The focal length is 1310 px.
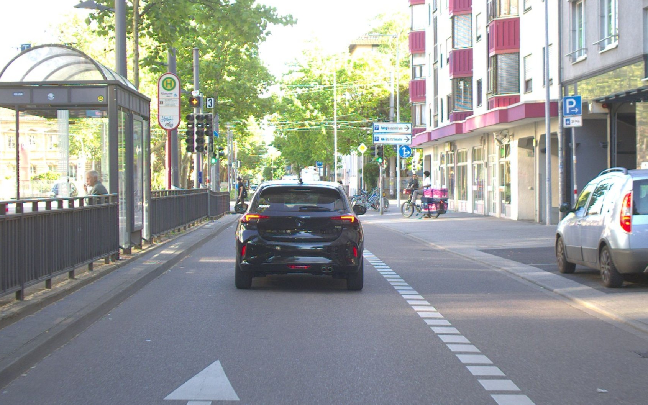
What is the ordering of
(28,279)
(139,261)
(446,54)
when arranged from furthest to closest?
1. (446,54)
2. (139,261)
3. (28,279)

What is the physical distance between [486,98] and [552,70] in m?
13.6

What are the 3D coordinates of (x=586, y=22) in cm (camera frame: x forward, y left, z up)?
(3840, -769, 522)

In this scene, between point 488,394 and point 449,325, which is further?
point 449,325

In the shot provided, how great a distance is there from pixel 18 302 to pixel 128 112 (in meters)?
7.47

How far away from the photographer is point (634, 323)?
13.8 m

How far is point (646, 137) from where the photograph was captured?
36.4m

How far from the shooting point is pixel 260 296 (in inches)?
630

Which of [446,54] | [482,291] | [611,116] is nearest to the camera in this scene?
[482,291]

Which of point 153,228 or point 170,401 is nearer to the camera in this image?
point 170,401

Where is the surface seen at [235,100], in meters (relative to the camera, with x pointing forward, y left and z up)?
(53.62, 3.60, 4.15)

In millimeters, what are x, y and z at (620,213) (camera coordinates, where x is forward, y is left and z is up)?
(17517, -3947, -152)

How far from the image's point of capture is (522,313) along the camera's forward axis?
1454 centimetres

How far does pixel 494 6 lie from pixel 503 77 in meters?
3.40

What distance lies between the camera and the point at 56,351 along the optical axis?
10.7 m

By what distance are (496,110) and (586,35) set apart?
8514 mm

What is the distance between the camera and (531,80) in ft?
152

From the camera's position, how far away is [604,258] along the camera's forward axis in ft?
60.7

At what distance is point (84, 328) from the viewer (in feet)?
39.6

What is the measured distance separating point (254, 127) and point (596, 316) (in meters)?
40.8

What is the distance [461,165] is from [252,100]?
53.2 ft

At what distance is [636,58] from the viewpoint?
32737mm

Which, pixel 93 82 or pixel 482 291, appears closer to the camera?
pixel 482 291
